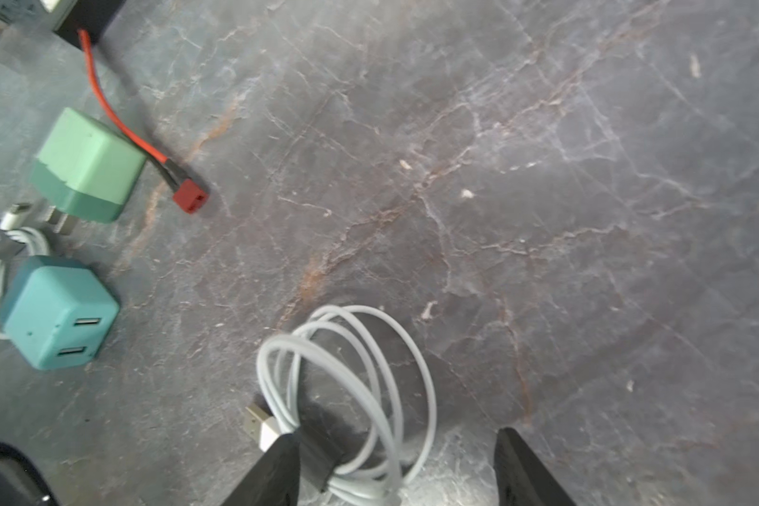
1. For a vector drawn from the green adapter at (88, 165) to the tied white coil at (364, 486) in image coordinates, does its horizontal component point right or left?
right
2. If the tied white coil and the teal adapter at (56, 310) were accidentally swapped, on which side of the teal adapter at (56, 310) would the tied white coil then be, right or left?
left
